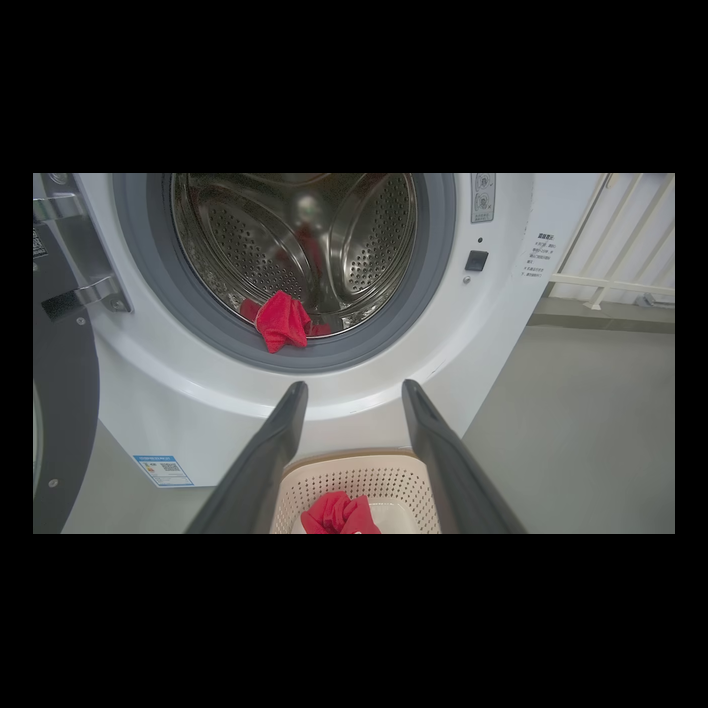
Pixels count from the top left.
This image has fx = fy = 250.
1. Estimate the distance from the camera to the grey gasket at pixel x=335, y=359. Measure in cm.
33.3
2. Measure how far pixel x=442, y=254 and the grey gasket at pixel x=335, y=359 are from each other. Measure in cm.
18.2
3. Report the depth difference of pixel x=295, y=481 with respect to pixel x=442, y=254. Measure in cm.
13.6
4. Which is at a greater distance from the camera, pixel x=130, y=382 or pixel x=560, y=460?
pixel x=560, y=460
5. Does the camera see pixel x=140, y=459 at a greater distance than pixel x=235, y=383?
yes
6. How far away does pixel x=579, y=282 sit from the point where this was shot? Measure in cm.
115.9
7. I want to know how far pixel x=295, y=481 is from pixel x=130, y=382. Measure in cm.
27.6
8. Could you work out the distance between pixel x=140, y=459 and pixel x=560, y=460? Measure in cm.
89.7
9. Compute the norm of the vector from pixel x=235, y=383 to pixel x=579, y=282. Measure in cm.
157.2
